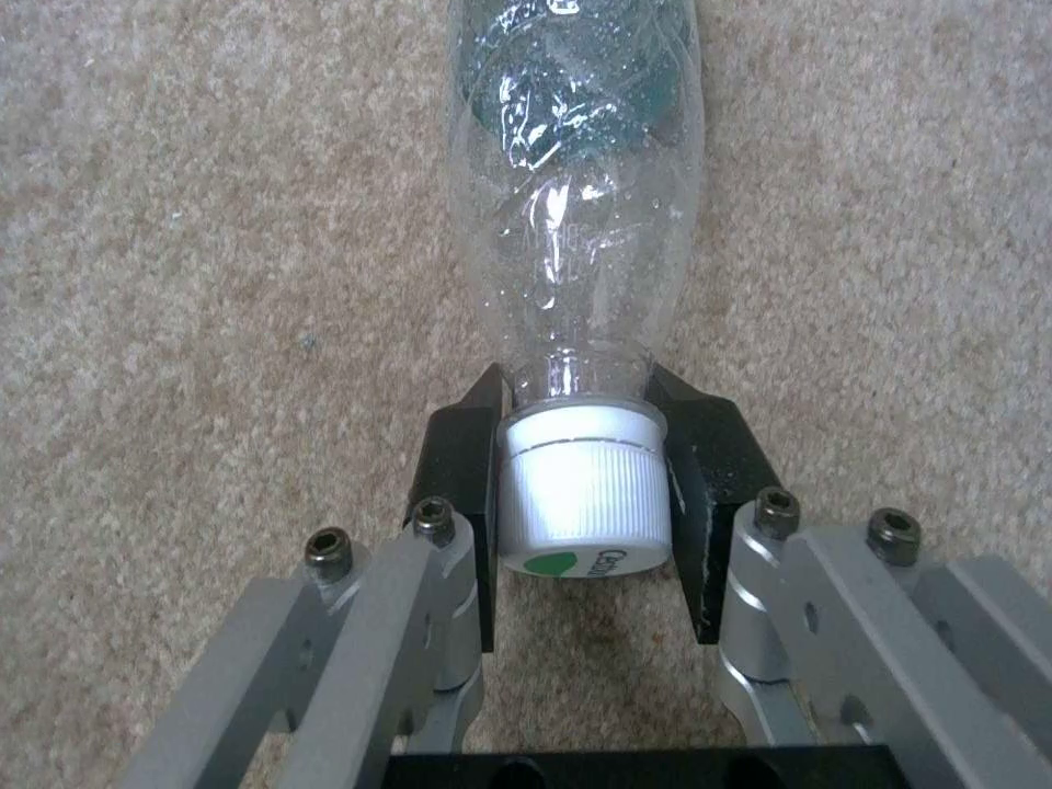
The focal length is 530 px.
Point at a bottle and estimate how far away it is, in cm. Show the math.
Position in the image: (579, 127)
Edges: (475, 288), (678, 288)
Span in the image = 678 - 475 = 203 px
Physical span: about 4.4 cm
Distance from the camera = focal length * physical span / span in the image = 530 * 4.4 / 203 = 11.5 cm
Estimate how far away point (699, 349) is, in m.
0.149
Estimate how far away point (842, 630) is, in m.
0.068
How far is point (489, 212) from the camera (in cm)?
11.2
